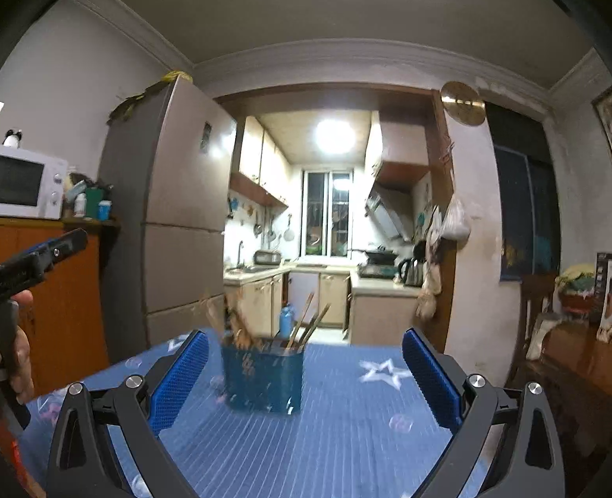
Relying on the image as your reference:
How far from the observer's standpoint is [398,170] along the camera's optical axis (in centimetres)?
170.3

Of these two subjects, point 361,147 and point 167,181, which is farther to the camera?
point 361,147

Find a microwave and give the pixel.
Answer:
[27,183]

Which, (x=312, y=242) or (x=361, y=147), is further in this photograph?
(x=312, y=242)

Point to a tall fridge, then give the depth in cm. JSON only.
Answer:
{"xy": [180, 236], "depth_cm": 95.7}

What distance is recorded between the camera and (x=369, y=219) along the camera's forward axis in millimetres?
3400

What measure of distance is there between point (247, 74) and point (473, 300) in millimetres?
2180

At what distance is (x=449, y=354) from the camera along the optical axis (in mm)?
1176

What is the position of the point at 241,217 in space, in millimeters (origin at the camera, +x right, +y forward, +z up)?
(-787, 2864, 391)

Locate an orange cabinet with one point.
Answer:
(51,298)

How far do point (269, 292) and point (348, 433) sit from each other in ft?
6.713

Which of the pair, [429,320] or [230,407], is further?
[429,320]

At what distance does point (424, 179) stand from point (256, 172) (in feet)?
5.069

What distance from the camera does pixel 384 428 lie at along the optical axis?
31.8 cm

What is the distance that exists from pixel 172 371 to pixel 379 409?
44.8 cm

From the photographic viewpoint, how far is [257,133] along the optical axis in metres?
2.195

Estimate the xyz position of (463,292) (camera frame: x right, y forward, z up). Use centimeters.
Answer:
(91.7, 117.3, -24.5)

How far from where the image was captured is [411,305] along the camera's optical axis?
1488 mm

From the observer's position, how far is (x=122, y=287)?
2.674 feet

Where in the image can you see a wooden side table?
(572, 369)

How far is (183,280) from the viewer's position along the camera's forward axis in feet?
3.215
